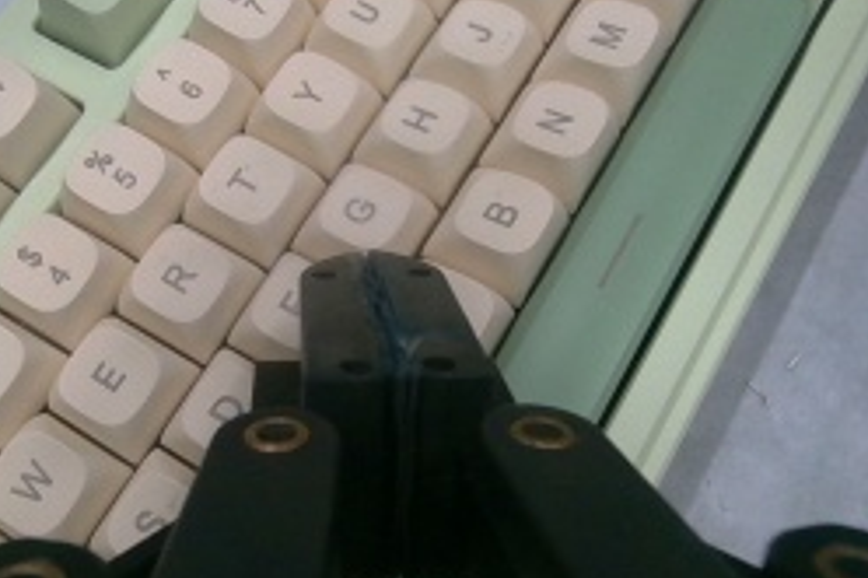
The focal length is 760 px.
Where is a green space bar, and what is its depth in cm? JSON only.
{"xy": [568, 348], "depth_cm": 11.0}
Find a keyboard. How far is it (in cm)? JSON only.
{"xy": [544, 113], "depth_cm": 12.1}
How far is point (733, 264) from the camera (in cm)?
11.9
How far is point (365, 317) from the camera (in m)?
0.09
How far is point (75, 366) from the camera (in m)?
0.12
